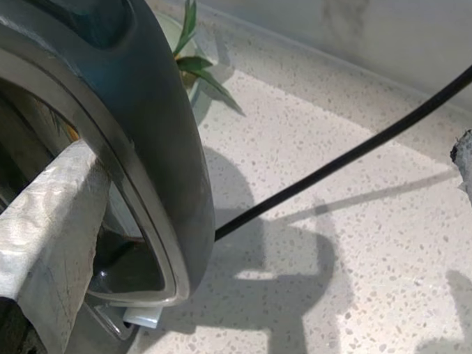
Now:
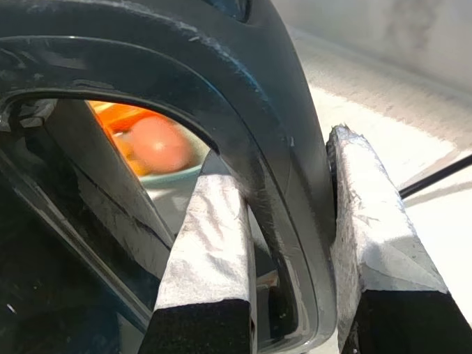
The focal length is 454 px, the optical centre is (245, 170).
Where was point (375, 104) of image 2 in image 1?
[315, 96]
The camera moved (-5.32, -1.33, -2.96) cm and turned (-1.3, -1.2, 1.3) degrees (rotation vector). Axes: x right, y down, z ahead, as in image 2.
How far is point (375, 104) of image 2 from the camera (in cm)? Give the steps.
Same point in image 1: (315, 96)
Lens distortion: small
With the camera's turn undone = (315, 96) rotated by (1.3, 1.2, -1.3) degrees = (323, 83)
Shift in x = 323 - 375 = -52 px
Pixels from centre = 323 - 245 = 78 px
Depth = (focal length · move right - pixels from centre · move ahead) / shift = (454 · (-5.32) - 78 · (-2.96)) / (-52) = (-2415.28 - (-230.88)) / (-52) = -2184.4 / (-52) = 42.0 cm
